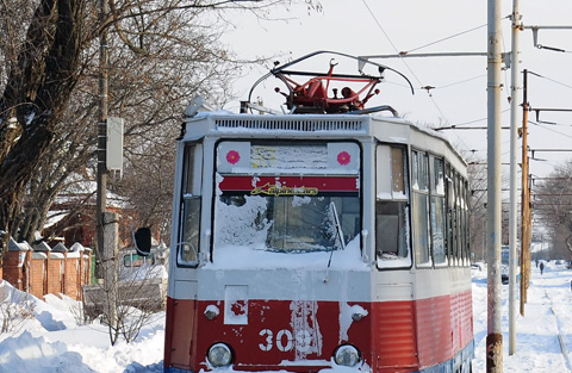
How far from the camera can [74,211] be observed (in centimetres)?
4818

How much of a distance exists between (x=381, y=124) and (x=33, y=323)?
16626 millimetres

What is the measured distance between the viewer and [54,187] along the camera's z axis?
3700 centimetres

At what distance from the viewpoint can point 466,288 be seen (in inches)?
588

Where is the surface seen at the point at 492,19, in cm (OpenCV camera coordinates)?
(243, -196, 1408)

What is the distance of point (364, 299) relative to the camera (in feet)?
33.8

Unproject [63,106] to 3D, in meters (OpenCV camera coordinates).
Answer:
(-2.63, -0.95, 14.55)

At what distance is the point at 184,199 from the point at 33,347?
4095 millimetres

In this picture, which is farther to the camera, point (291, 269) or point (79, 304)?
point (79, 304)

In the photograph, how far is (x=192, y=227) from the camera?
1071 centimetres

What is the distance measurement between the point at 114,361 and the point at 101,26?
178 inches

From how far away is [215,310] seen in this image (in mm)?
10352

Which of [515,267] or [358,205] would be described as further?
[515,267]

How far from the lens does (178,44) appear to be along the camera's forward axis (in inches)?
732

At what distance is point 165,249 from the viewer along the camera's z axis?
41.0m

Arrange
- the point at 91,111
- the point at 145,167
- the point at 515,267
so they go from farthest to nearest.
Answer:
the point at 145,167, the point at 91,111, the point at 515,267

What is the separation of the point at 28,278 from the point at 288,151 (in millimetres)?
28867

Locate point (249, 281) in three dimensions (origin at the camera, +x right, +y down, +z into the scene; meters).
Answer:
(-0.31, 0.82, 10.37)

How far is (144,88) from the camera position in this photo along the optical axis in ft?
72.0

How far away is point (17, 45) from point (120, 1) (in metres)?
1.92

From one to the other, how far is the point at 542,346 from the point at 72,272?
23721 mm

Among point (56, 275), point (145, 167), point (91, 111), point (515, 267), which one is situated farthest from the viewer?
point (56, 275)

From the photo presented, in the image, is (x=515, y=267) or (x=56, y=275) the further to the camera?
(x=56, y=275)
